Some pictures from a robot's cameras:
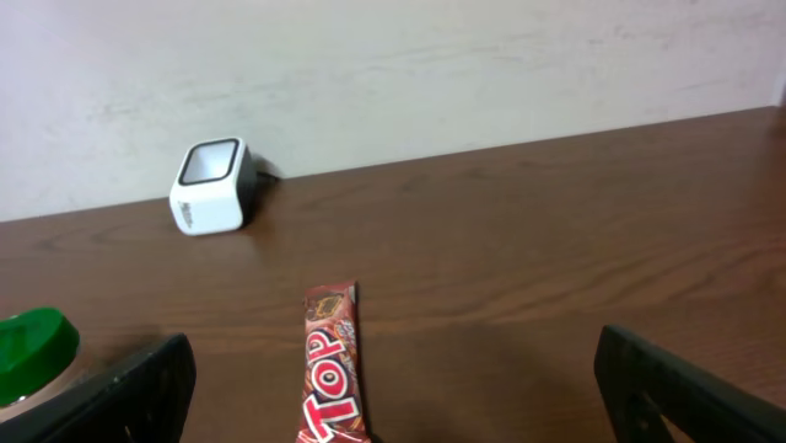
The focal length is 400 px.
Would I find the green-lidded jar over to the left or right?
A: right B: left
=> B
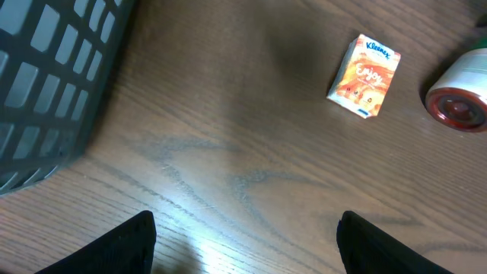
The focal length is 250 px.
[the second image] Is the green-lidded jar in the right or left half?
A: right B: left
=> A
